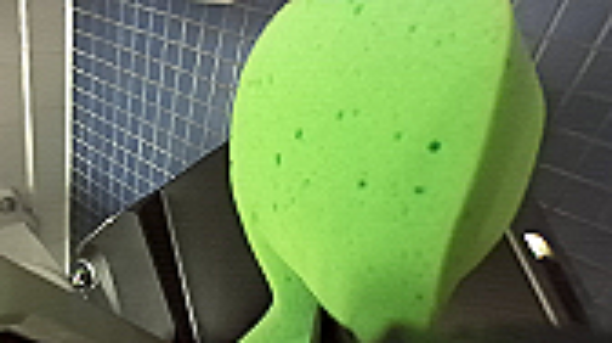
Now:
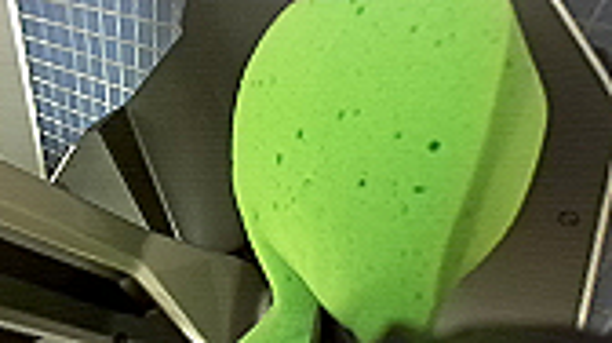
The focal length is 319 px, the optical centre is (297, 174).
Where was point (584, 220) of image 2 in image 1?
out of view
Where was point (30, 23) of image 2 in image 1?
[82, 77]
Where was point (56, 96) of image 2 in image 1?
[93, 141]
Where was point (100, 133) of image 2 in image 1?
[137, 216]
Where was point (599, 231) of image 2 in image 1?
out of view
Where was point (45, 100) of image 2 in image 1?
[82, 142]
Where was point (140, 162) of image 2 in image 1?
[167, 244]
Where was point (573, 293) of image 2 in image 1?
out of view
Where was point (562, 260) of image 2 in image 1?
out of view
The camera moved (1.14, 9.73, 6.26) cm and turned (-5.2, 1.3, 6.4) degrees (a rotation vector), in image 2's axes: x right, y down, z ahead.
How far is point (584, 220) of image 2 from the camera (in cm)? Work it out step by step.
In image 1: out of view, so can't triangulate
Depth ≈ 18.0 cm
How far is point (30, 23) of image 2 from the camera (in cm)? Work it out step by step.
In image 1: (82, 77)
Lens distortion: small
Without the rotation = (82, 77) rotated by (5.2, -1.3, -6.4) degrees = (53, 69)
Disparity in y = 69 - 23 = 46 px
Pixels from centre = 69 - 174 = -105 px
Depth = (focal length * move down - pixels from centre * move ahead) / disparity = (319 * 9.73 - (-105) * 6.26) / 46 = (3103.87 - (-657.3)) / 46 = 3761.17 / 46 = 81.8 cm
